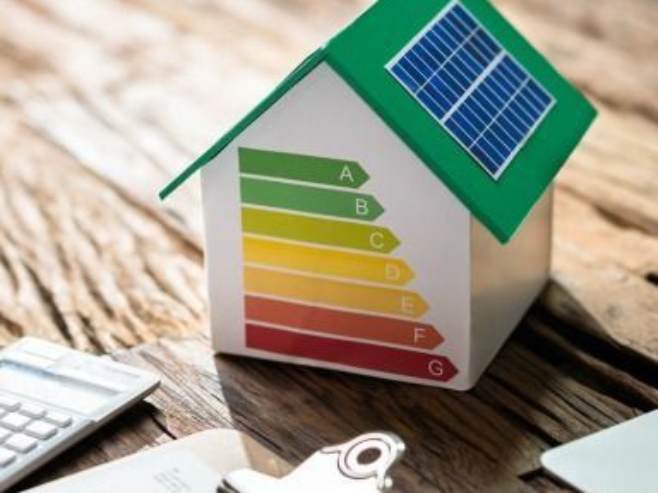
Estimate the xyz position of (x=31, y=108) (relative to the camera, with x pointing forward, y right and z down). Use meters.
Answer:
(1.44, -0.30, -0.14)

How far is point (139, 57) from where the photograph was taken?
1.58 m

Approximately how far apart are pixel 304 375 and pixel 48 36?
0.84m

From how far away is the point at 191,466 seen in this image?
0.80 metres

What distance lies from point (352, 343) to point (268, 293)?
0.06 m

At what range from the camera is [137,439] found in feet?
2.79

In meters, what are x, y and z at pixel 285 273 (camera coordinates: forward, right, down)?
(0.92, -0.03, 0.02)

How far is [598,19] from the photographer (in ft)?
5.58

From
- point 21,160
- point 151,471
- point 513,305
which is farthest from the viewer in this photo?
point 21,160

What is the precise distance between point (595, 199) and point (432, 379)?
39 cm

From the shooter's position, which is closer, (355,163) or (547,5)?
(355,163)

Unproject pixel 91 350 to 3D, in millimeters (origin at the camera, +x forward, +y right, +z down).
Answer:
(985, -163, 71)

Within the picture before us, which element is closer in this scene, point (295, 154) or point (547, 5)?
point (295, 154)

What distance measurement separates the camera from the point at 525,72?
0.99m

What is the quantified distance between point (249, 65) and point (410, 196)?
724 millimetres

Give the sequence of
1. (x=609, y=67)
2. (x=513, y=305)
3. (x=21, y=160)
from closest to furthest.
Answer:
(x=513, y=305), (x=21, y=160), (x=609, y=67)

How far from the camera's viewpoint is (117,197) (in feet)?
4.09

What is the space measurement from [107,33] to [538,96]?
2.57 feet

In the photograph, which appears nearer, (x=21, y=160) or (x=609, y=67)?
(x=21, y=160)

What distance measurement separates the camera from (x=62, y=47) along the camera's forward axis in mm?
1612

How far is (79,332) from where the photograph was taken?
101cm

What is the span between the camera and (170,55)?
159cm

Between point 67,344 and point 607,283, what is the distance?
0.40 m
